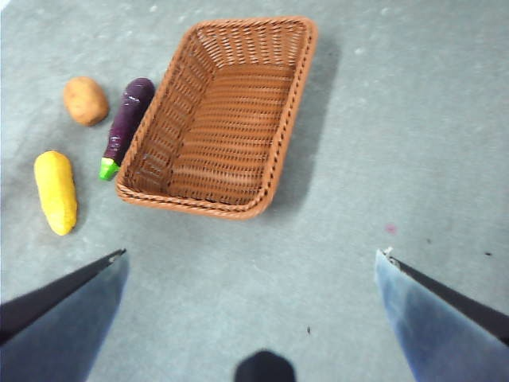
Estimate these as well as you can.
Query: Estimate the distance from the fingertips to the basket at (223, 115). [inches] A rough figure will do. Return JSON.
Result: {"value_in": 16}
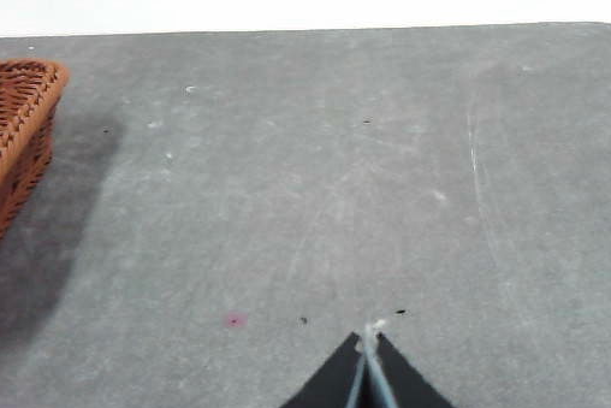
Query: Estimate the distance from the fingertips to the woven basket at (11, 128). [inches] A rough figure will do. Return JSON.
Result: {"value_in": 12}
